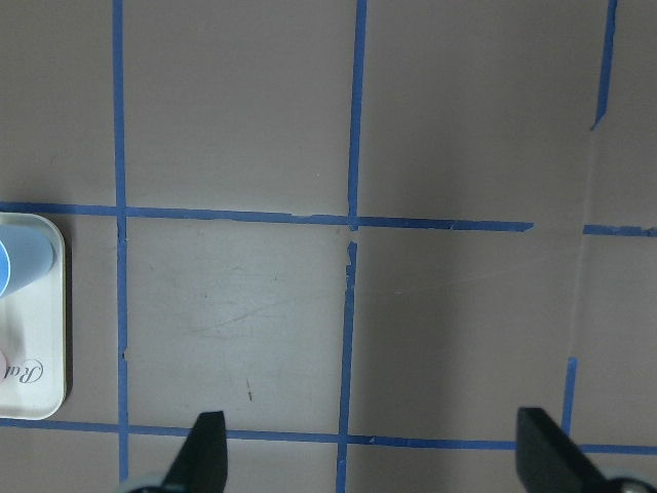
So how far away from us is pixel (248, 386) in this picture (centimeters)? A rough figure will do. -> 52
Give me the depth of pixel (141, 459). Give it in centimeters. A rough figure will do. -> 53
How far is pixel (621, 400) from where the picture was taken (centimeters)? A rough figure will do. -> 51
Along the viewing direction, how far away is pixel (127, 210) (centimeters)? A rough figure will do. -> 50
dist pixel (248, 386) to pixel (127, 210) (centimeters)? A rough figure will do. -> 23
